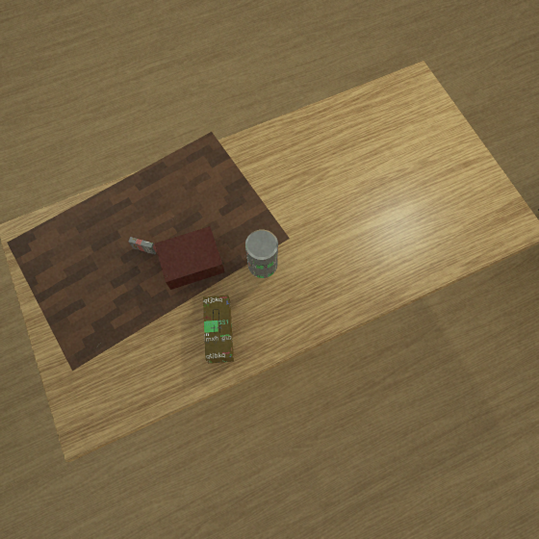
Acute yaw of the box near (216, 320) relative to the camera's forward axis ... 4°
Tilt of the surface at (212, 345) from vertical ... 90°
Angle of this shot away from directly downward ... 20°
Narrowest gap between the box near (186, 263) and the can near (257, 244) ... 53 mm
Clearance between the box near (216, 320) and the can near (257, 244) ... 78 mm
